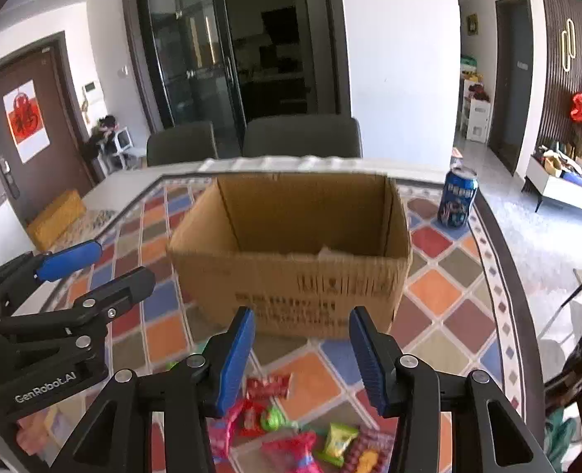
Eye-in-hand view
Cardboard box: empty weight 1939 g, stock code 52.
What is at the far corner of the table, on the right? It is a dark blue drinks can.
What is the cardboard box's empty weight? The cardboard box's empty weight is 1939 g.
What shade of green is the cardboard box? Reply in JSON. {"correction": "The cardboard box is not green", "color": "brown"}
Give me the range from the camera to the yellow-green sweet at x=340, y=440. Measure in mm. Approx. 188 millimeters.
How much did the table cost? I can't tell the table's price from the photo.
dist the box at x=294, y=257 to the yellow-green sweet at x=340, y=440? Measure in mm. Approx. 190 millimeters.
